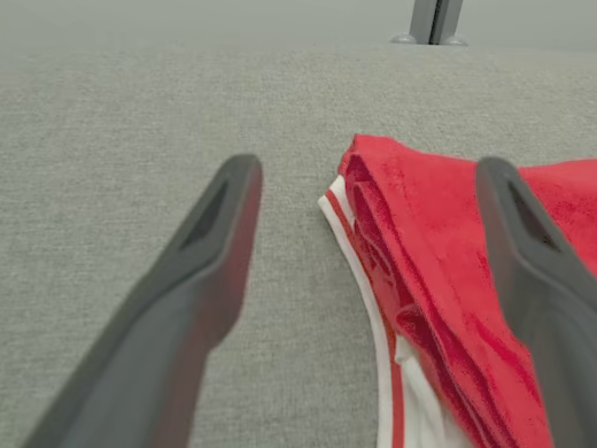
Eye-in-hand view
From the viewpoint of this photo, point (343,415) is 19.0cm away.
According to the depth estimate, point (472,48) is 41.0cm from the camera.
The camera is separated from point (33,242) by 23.9cm.
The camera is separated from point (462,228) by 20.1cm.
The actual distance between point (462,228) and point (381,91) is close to 16.4cm.
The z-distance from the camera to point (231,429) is 18.7cm.
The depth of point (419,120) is 31.2cm.
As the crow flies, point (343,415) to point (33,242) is 13.9cm.
